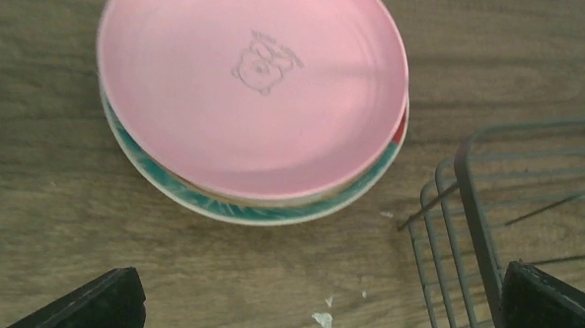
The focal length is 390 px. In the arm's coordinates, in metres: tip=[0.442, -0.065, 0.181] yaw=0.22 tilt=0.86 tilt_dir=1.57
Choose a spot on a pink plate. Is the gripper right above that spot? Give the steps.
Pink plate: at (253, 66)
Where the gripper would land: (258, 302)
Gap right in the picture ≈ -0.015 m
Gap up in the picture ≈ 0.153 m
Picture right, in the arm's axes = (cos(yaw), sin(yaw)) = (cos(0.22), sin(0.22)) = (0.976, 0.218)
Picture up, in the arm's axes = (-sin(yaw), cos(yaw)) = (-0.218, 0.976)
Move = gap right * picture right + gap up * picture up = -0.015 * (0.976, 0.218) + 0.153 * (-0.218, 0.976) = (-0.048, 0.146) m
New position = tip + move = (0.442, -0.065) + (-0.048, 0.146) = (0.394, 0.081) m
Length of the move = sqrt((-0.048)^2 + 0.146^2) = 0.154 m
Lined up (within 0.02 m)? 0.154 >= 0.02, so no
